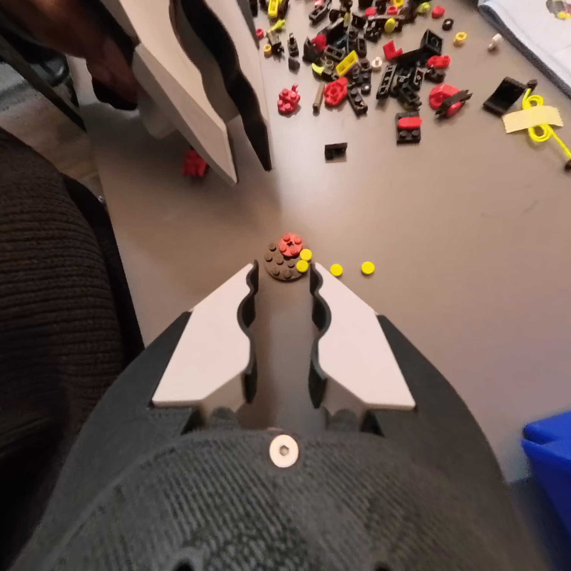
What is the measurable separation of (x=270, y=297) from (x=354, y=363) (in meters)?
0.10

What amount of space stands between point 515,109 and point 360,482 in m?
0.25

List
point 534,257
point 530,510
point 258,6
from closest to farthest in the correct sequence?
point 530,510 → point 534,257 → point 258,6

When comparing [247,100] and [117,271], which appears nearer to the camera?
[247,100]

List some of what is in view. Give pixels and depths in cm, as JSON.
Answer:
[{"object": "booklet", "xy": [534, 28], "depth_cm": 17.9}]

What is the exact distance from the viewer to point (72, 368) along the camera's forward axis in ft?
0.44

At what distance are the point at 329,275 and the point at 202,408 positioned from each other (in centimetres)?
8.0

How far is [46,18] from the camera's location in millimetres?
133

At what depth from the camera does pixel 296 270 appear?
0.527 ft

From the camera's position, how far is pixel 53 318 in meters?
0.13

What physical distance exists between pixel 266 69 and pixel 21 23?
16.1 centimetres

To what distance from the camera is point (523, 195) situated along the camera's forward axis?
155mm

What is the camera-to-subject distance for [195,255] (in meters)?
0.18

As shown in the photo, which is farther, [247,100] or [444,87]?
[444,87]

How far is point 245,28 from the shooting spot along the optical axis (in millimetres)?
135

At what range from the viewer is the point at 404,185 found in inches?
6.61

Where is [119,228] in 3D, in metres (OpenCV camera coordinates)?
(-0.131, -0.045, 0.189)

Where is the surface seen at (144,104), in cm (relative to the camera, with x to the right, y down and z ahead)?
(-8.1, -10.5, 13.9)
